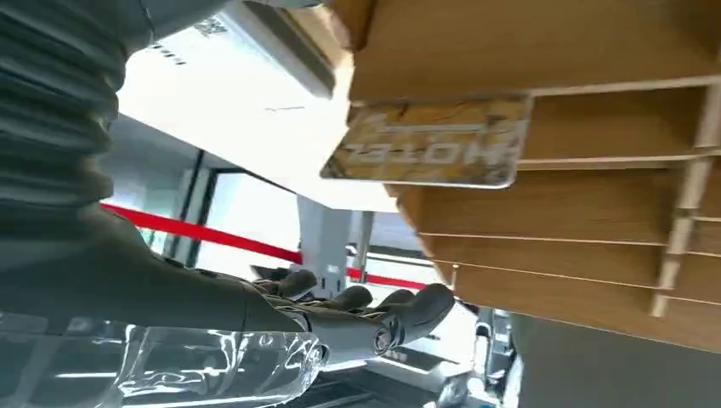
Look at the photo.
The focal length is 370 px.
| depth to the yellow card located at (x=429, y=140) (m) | 0.101 |
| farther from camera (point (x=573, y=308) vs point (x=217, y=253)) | point (x=217, y=253) |
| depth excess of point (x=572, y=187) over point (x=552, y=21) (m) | 0.049 |
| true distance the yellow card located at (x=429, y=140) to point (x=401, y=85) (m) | 0.028 |
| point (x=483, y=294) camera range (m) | 0.206 |
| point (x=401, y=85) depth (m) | 0.118 |
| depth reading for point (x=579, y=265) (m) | 0.162 |
